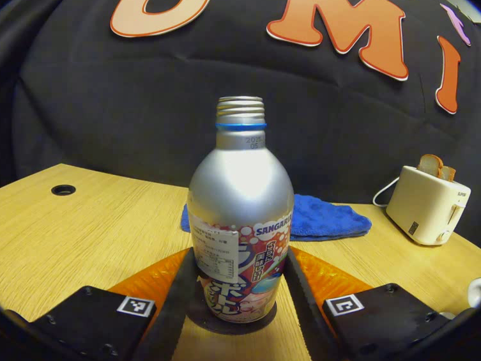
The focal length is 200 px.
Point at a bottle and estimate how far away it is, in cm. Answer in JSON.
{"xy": [239, 193], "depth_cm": 9.1}
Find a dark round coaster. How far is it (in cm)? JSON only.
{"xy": [200, 313], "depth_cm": 12.0}
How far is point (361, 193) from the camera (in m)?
0.439
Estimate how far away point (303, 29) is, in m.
0.294
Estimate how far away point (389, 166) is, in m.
0.420
